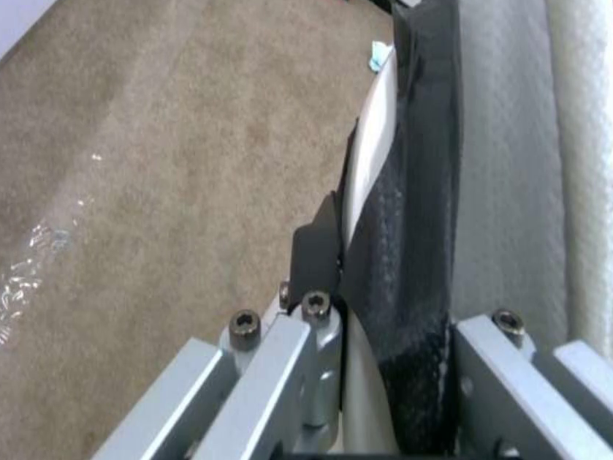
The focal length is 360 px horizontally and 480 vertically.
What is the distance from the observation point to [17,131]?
0.516 meters

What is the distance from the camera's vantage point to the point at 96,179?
1.752ft

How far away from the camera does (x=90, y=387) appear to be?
1.396 feet

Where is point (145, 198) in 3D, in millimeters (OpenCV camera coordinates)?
(-247, -36, 553)

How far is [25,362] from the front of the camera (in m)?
0.411

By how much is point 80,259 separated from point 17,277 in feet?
0.219

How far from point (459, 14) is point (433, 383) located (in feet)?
0.260

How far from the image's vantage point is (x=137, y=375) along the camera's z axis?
0.449m

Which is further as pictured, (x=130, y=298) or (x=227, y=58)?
(x=227, y=58)

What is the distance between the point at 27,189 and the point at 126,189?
12.0 cm

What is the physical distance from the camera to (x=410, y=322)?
0.087 meters

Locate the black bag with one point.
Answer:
[405, 251]

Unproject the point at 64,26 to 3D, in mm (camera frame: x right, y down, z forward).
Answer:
(-423, -267, 625)

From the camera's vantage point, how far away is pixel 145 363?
45.9 centimetres

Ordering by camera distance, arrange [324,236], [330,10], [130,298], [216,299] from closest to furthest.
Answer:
[324,236] → [130,298] → [216,299] → [330,10]

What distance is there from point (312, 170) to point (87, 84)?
40.8 centimetres

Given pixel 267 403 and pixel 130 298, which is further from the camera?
pixel 130 298

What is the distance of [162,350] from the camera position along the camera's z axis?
0.473 m
